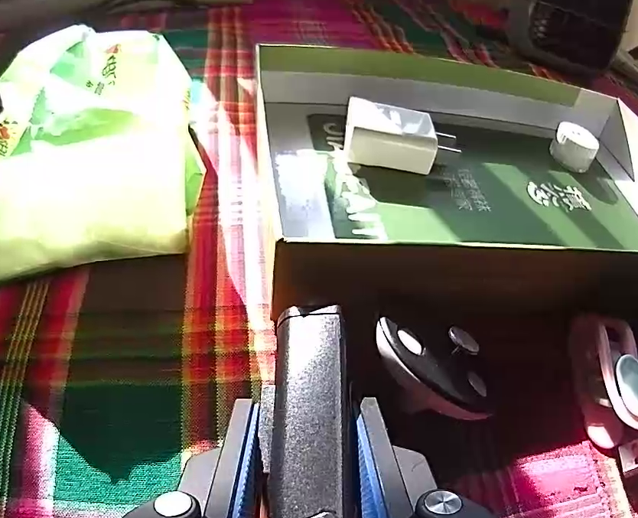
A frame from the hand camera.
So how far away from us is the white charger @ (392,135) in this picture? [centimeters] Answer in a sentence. The distance between the lens and the white charger @ (392,135) is 20.2 cm.
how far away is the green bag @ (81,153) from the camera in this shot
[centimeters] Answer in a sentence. The camera depth at the green bag @ (81,153) is 12.5 cm.
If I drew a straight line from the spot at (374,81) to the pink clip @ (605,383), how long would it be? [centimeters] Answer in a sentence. A straight line from the spot at (374,81) to the pink clip @ (605,383) would be 18.9 cm long.
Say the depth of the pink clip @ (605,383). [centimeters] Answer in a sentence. The distance between the lens and the pink clip @ (605,383) is 13.0 cm.
